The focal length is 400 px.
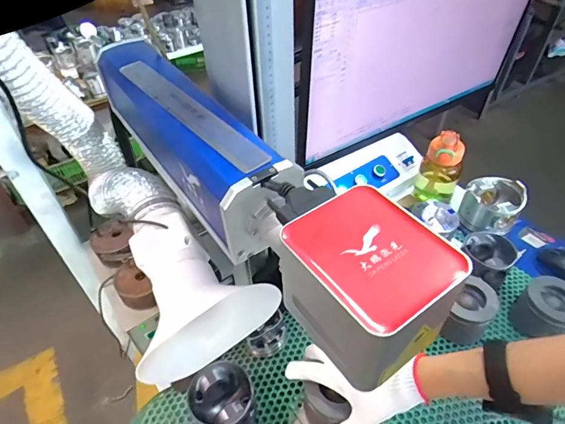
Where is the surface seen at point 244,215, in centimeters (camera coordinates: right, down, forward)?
(-3.9, 0.4, 41.0)

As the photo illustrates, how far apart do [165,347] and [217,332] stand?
74 millimetres

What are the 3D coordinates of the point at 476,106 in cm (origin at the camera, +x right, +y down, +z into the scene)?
(119.2, -65.1, 244.3)

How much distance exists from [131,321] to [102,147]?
350mm

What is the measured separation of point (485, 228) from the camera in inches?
33.37

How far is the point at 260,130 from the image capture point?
1.805 ft

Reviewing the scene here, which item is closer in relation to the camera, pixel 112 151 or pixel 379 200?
pixel 379 200

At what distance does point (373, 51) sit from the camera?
3.975ft

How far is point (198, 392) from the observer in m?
0.563

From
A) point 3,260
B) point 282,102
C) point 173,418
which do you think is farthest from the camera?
point 3,260

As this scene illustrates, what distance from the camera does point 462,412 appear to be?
59.4 centimetres

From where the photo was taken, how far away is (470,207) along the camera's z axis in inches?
33.48

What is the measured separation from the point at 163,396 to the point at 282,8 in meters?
0.584

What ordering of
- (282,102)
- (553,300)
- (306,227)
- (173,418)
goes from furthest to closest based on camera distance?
(553,300) → (173,418) → (282,102) → (306,227)

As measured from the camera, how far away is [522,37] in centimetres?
204.9

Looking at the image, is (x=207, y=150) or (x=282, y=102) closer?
(x=207, y=150)

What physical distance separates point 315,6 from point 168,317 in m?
0.404

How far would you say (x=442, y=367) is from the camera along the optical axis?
457mm

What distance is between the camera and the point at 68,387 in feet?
4.796

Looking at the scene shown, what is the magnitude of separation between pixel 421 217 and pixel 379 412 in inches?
17.40

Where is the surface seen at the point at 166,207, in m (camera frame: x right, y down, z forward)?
(-0.161, -0.007, 0.555)

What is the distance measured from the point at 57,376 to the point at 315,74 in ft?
4.775

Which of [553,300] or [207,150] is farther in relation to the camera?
[553,300]
